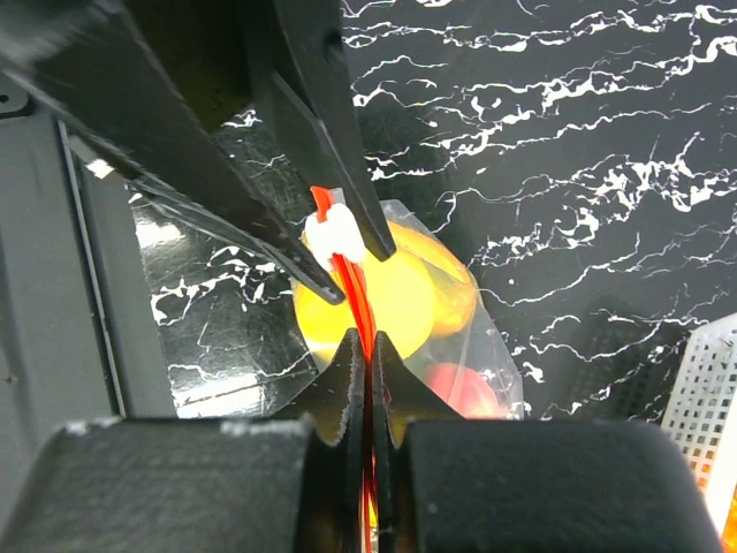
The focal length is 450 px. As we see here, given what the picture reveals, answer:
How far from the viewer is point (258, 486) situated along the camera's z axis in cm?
3.0

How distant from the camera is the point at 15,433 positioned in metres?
0.30

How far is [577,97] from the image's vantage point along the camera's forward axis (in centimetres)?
43.5

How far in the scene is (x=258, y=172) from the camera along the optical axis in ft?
1.19

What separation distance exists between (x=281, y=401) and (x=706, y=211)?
452mm

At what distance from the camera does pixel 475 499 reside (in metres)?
0.03

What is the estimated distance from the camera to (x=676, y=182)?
0.45 m

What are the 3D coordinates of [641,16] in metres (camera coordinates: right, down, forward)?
(0.280, -0.276, 0.465)

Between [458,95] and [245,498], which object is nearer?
[245,498]

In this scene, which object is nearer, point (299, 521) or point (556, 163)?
point (299, 521)

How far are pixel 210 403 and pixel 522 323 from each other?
0.26 m

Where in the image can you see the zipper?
[359,294]

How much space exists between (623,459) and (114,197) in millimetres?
382

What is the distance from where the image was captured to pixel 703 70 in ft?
1.55

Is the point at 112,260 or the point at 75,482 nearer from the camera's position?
the point at 75,482

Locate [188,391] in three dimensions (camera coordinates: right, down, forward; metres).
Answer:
(-0.137, 0.081, 0.332)

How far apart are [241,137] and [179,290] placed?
131 mm

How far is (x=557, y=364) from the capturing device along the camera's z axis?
39.6cm
